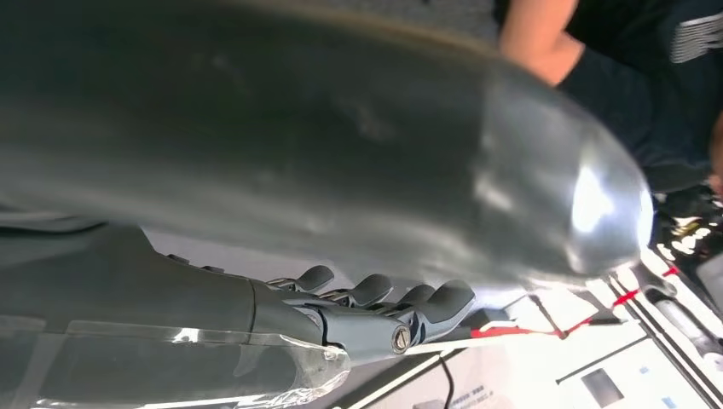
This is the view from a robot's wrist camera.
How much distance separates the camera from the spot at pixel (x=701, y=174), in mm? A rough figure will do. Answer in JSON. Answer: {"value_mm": 764}
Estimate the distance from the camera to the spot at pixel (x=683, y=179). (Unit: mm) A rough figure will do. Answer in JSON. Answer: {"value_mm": 785}
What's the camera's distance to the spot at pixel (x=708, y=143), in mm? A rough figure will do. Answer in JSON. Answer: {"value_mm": 684}
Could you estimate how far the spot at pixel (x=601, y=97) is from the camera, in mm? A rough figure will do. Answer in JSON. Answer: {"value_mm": 632}
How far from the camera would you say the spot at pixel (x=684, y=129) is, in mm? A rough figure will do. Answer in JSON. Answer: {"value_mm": 662}
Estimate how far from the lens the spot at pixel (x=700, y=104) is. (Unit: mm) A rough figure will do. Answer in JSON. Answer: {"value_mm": 660}
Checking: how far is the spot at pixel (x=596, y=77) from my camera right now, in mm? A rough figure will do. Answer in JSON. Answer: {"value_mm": 621}
